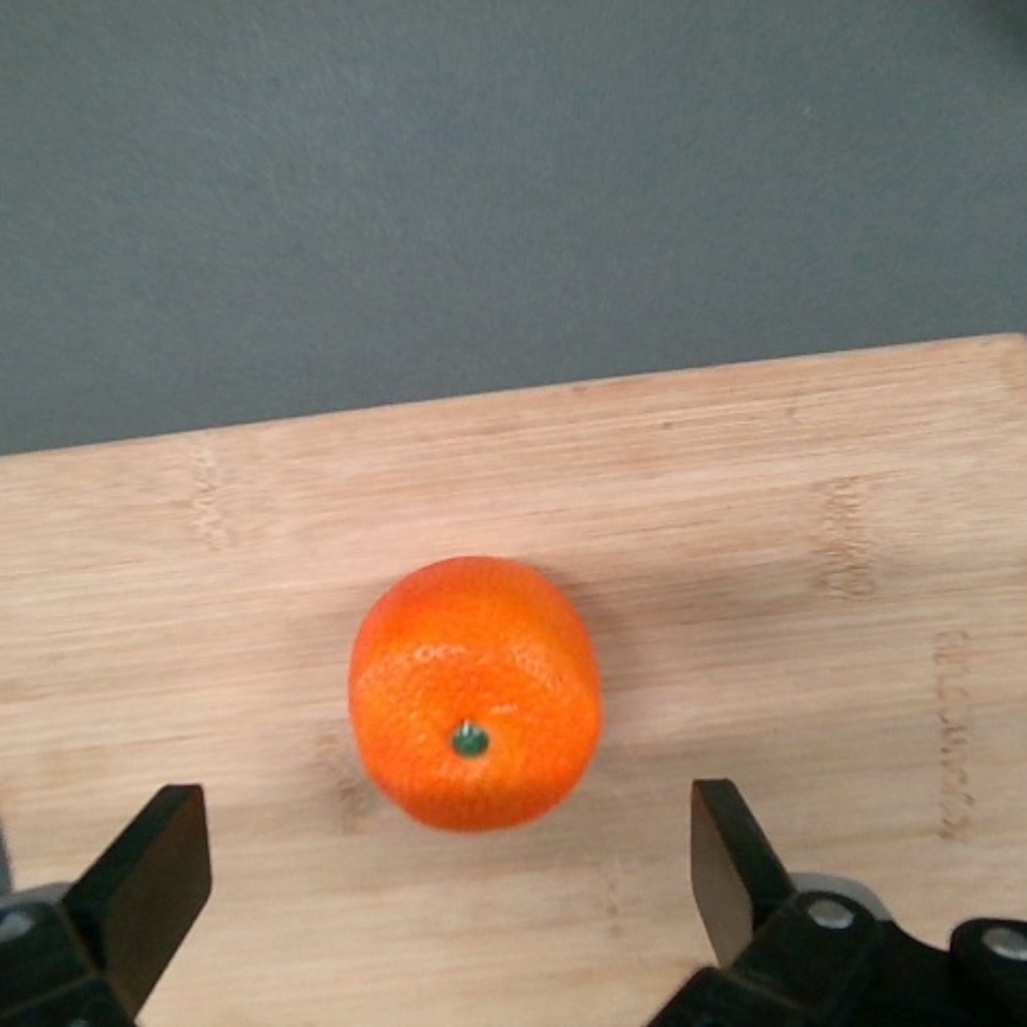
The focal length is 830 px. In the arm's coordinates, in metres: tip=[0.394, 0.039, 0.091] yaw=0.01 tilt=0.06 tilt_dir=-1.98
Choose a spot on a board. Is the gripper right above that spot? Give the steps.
Board: at (790, 544)
Going straight down, the gripper lands at: (464, 765)
Gap right in the picture: about 0.091 m
Gap up in the picture: about 0.043 m
Picture right, in the arm's axes = (cos(yaw), sin(yaw)) = (cos(0.01), sin(0.01)) = (1.000, 0.010)
Picture up, in the arm's axes = (-sin(yaw), cos(yaw)) = (-0.010, 1.000)
Move = gap right * picture right + gap up * picture up = 0.091 * (1.000, 0.010) + 0.043 * (-0.010, 1.000) = (0.091, 0.044) m
Goal = tip + move = (0.394, 0.039) + (0.091, 0.044) = (0.485, 0.083) m
Length of the move = sqrt(0.091^2 + 0.044^2) = 0.101 m
Lined up (within 0.02 m)? 0.101 >= 0.02, so no
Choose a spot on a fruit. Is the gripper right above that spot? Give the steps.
Fruit: at (471, 683)
Going straight down, the gripper lands at: (464, 765)
Gap right in the picture: about 0.002 m
Gap up in the picture: about 0.020 m
Picture right, in the arm's axes = (cos(yaw), sin(yaw)) = (cos(0.01), sin(0.01)) = (1.000, 0.010)
Picture up, in the arm's axes = (-sin(yaw), cos(yaw)) = (-0.010, 1.000)
Move = gap right * picture right + gap up * picture up = 0.002 * (1.000, 0.010) + 0.020 * (-0.010, 1.000) = (0.002, 0.020) m
Goal = tip + move = (0.394, 0.039) + (0.002, 0.020) = (0.396, 0.059) m
Length of the move = sqrt(0.002^2 + 0.020^2) = 0.02010 m
Lined up (within 0.02 m)? 0.02010 >= 0.02, so no
